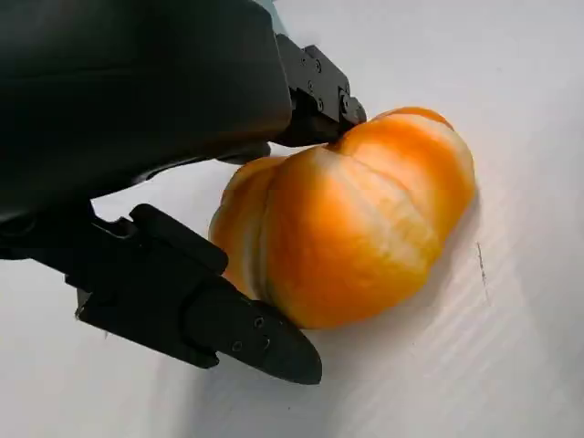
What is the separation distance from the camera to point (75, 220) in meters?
0.072

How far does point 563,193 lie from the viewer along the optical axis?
12.4cm

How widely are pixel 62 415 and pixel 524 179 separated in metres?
0.235

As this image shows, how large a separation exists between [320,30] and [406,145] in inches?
7.54

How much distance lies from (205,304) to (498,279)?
95 mm

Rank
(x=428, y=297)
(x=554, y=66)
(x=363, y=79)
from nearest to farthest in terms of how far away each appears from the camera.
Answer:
(x=428, y=297) → (x=554, y=66) → (x=363, y=79)

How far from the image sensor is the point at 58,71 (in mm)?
53

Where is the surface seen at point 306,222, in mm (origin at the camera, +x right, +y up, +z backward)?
(3, -1, -104)

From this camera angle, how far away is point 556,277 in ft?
0.366

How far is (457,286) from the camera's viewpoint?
0.124 meters

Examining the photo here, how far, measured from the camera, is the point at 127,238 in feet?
0.255

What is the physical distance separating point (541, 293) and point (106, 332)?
0.203 m

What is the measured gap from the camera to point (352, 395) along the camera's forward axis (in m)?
0.120

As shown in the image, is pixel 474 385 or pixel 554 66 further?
pixel 554 66

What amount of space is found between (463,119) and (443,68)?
0.132ft

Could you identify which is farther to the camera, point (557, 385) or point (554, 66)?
point (554, 66)

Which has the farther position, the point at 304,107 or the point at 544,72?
the point at 544,72

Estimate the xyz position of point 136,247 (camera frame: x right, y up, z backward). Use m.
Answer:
(-0.035, -0.006, -0.079)

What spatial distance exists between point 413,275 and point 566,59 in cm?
12.8

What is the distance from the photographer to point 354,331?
132 millimetres

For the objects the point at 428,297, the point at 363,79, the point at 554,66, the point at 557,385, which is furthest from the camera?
the point at 363,79

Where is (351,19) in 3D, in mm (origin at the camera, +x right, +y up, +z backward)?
(39, 145, -256)

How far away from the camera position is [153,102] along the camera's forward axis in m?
0.061
